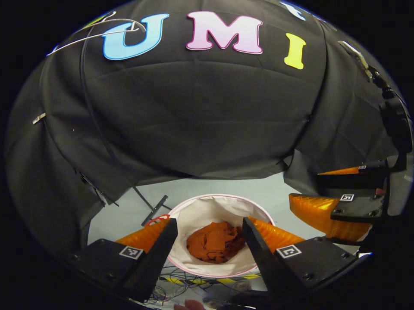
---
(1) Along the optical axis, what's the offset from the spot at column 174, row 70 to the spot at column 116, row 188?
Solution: 42.7 cm
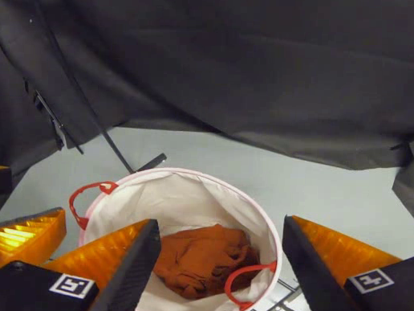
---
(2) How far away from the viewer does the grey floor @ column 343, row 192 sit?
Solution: 92.9 cm
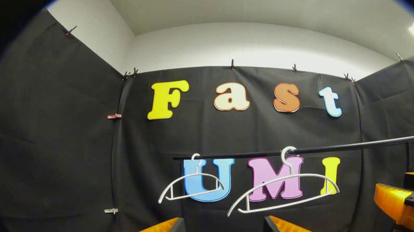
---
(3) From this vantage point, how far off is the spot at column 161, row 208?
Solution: 85.6 cm
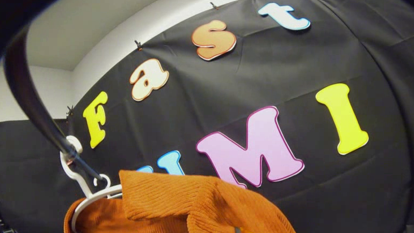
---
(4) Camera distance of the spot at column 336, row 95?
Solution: 53.0 cm
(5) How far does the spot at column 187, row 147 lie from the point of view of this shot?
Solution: 68.6 cm
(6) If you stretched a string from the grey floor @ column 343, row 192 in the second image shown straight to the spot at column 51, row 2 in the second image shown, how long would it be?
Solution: 134.8 cm
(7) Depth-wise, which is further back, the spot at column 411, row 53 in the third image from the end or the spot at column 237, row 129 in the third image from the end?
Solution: The spot at column 237, row 129 in the third image from the end
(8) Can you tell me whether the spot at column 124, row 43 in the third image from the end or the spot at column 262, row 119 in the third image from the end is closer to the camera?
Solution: The spot at column 124, row 43 in the third image from the end
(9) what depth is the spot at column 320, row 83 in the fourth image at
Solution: 56.7 cm
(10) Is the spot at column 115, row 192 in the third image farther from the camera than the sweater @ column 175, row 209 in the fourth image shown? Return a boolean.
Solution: True
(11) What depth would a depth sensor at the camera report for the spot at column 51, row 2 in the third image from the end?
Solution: 59.0 cm
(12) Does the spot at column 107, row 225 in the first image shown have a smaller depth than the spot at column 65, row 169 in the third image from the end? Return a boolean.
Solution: True
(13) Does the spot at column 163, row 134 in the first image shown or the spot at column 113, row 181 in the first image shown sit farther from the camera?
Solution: The spot at column 113, row 181 in the first image shown
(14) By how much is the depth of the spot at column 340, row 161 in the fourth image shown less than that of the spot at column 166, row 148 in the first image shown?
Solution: 26.3 cm
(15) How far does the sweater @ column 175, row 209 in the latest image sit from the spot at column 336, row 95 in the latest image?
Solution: 69.6 cm
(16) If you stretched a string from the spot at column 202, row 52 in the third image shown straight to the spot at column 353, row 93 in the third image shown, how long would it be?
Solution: 158.1 cm
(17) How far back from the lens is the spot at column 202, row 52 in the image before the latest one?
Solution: 170.6 cm
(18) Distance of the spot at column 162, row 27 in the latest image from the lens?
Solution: 102.3 cm
